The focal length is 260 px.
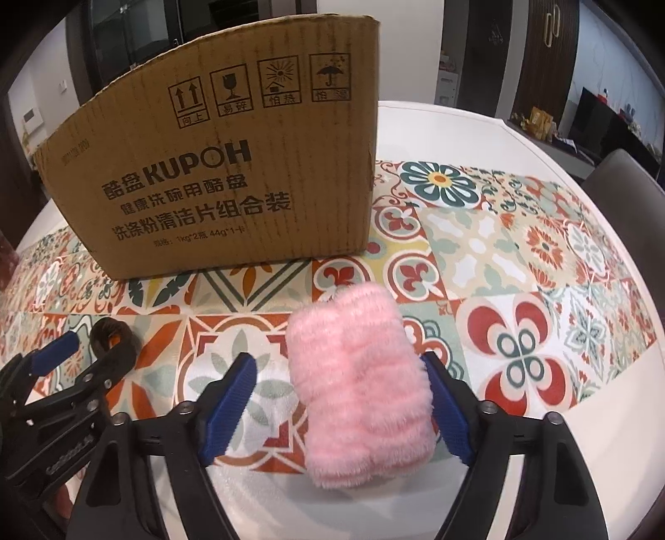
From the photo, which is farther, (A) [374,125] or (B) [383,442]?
(A) [374,125]

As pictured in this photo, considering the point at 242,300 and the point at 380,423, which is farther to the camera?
the point at 242,300

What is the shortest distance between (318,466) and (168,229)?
16.0cm

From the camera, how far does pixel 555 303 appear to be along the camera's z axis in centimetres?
15.7

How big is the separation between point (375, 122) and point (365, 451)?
14.0 cm

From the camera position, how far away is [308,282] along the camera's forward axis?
17.5 cm

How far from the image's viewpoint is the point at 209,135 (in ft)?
0.314

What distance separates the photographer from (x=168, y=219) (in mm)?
133

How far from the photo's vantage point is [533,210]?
22.7cm

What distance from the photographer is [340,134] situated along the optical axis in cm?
10.6

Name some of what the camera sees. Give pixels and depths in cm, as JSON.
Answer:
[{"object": "round table", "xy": [457, 125], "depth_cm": 37.7}, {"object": "fluffy pink roll", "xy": [360, 384], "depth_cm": 8.7}]

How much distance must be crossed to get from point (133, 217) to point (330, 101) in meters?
0.138

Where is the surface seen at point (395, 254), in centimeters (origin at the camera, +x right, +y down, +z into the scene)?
(4.4, -2.4, 18.7)

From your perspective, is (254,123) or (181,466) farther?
(254,123)

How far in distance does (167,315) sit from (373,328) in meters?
0.155

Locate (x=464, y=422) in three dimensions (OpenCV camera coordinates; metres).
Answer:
(0.042, 0.044, 0.067)

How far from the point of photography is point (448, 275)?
0.175 meters

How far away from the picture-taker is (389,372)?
0.084 m
